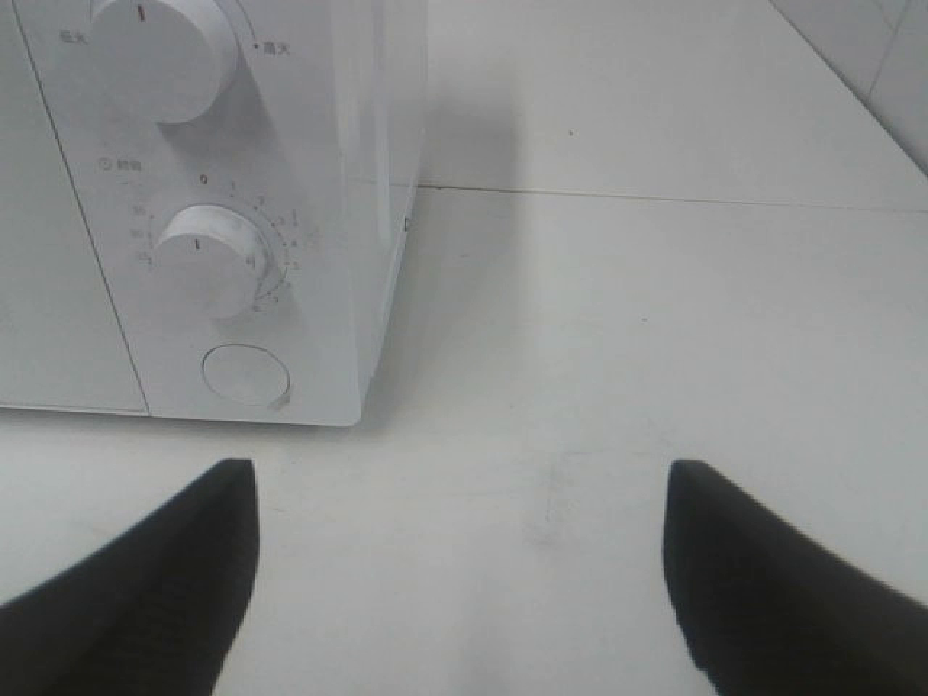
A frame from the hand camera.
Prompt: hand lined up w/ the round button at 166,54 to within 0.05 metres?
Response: Nope.

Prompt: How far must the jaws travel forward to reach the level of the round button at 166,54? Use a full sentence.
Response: Along the gripper's pointing direction, the round button at 166,54 lies ahead of the fingertips by 11.9 centimetres.

